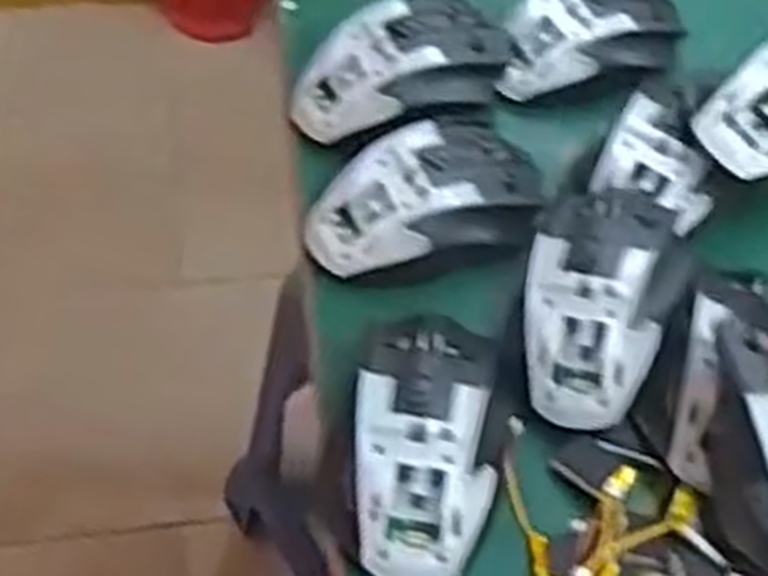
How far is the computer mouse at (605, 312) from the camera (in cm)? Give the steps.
Endpoints: (641, 194), (548, 426)
Real size: about 11.1 cm
Size in pixels = sqrt((641 - 548)^2 + (426 - 194)^2) = 250 px
Focal length: about 1230 px
Depth = focal length * real size / size in pixels = 1230 * 11.1 / 250 = 54.6 cm
